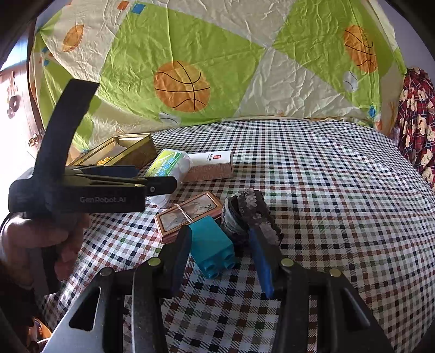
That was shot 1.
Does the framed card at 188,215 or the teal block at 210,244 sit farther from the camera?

the framed card

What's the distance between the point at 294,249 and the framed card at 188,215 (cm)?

11.0 cm

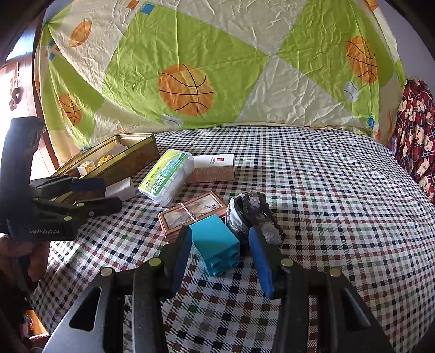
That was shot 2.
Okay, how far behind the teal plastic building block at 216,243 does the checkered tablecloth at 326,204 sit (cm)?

5.9 cm

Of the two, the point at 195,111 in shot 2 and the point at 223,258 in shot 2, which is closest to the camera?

the point at 223,258 in shot 2

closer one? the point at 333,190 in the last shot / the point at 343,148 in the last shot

the point at 333,190 in the last shot

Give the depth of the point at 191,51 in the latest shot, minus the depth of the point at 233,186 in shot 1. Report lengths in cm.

9.9 cm

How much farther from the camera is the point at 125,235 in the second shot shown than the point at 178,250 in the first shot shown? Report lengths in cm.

8.3 cm

